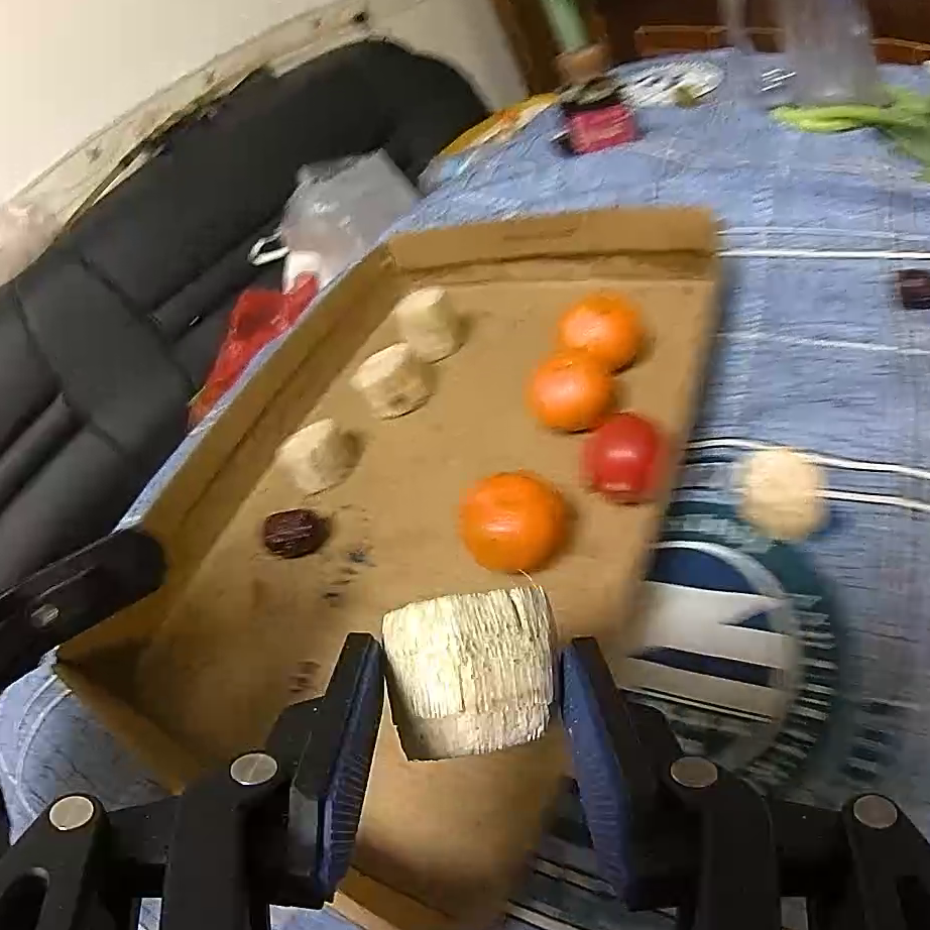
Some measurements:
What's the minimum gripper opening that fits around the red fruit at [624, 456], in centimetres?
2.8 cm or so.
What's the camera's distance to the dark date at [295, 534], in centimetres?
23.9 cm.
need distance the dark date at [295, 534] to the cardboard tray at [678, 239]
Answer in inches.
About 8.7 in, straight-line.
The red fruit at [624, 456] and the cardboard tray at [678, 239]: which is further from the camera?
The cardboard tray is further.
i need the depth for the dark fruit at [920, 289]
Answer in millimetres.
212 mm, roughly.
